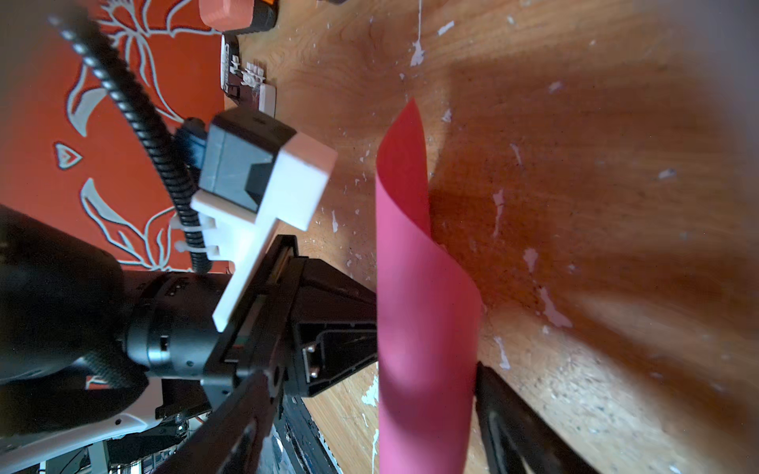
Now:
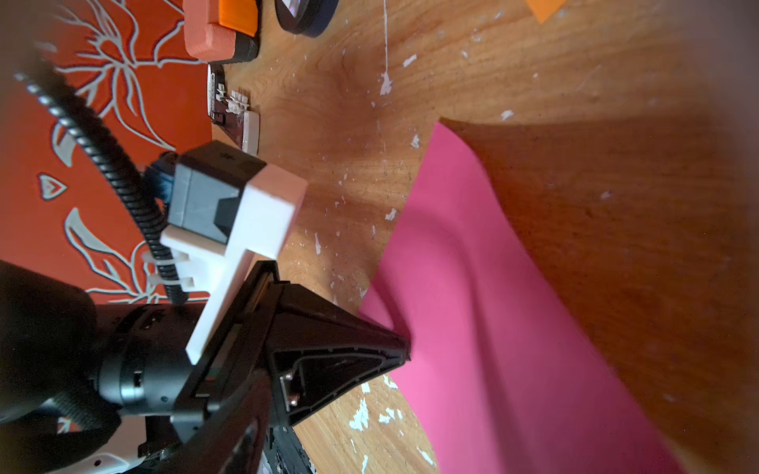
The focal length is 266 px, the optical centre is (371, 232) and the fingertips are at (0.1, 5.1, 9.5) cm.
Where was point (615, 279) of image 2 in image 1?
[667, 264]
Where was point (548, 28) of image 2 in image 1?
out of view
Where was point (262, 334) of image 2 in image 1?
[287, 306]
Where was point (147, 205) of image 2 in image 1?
[177, 168]
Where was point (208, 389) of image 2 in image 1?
[236, 355]
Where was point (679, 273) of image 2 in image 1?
[746, 259]
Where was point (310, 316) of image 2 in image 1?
[333, 291]
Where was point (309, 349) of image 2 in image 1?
[333, 323]
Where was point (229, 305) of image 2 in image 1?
[253, 276]
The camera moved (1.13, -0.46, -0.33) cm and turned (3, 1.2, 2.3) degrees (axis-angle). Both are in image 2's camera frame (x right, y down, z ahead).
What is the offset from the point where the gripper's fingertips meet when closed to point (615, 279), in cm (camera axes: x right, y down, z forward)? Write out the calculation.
In image 1: (667, 264)
Lens distortion: small
With the camera's turn undone = (667, 264) rotated by (-3, -1.2, -2.3) degrees = (658, 266)
Disparity in x = 658 - 615 = 43 px
Pixels from centre = 658 - 371 = 287 px
Depth = (focal length · move right - pixels from centre · move ahead) / disparity = (266 · 1.13 - 287 · (-0.33)) / 43 = (300.58 - (-94.71)) / 43 = 395.29 / 43 = 9.2 cm
Right of the camera = (x - centre x) · depth / focal length = (615 - 371) · 9.2 / 266 = 8.4 cm
Down from the camera = (y - centre y) · depth / focal length = (279 - 232) · 9.2 / 266 = 1.6 cm
From the fingertips = (right, down, depth) - fingertips = (8.4, 1.6, 9.2) - (0.1, 5.1, 9.5) = (8.3, -3.5, -0.3) cm
Between the fingers? no
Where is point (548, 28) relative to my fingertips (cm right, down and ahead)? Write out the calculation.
In image 1: out of view, so can't triangulate
Estimated depth ≈ 10.1 cm
Right of the camera ≈ 6.7 cm
Down from the camera ≈ -7.2 cm
From the fingertips = (right, down, depth) - fingertips = (6.7, -7.2, 10.1) - (0.1, 5.1, 9.5) = (6.6, -12.3, 0.6) cm
Between the fingers? no
